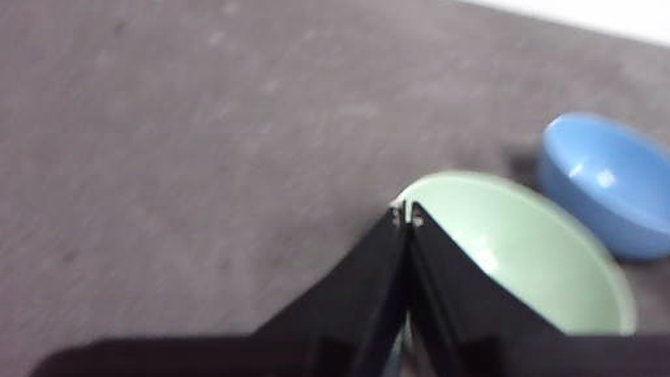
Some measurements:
| the blue bowl located at column 640, row 200 lateral position vs fingertips | 20.2 cm to the right. |
| the blue bowl located at column 640, row 200 observed depth | 51.1 cm. |
